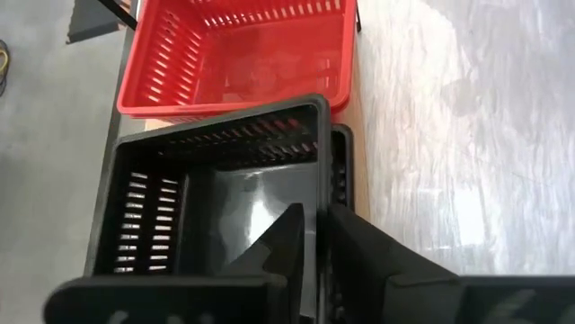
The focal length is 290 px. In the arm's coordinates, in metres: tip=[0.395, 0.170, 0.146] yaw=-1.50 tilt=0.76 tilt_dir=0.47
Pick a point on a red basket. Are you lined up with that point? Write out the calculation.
Red basket: at (239, 49)
Spot straight below the gripper: (363, 242)
Offset right in the picture ≈ -0.101 m
Offset up in the picture ≈ 0.186 m
Picture right, in the arm's axes = (cos(yaw), sin(yaw)) = (cos(-1.50), sin(-1.50)) = (0.071, -0.997)
Picture up, in the arm's axes = (-sin(yaw), cos(yaw)) = (0.997, 0.071)
Move = offset right × picture right + offset up × picture up = -0.101 × (0.071, -0.997) + 0.186 × (0.997, 0.071) = (0.178, 0.114) m
Goal = tip + move = (0.395, 0.170) + (0.178, 0.114) = (0.573, 0.284) m
Length of the move = √(0.178² + 0.114²) = 0.211 m
Lined up (within 0.02 m)? 0.211 ≥ 0.02, so no
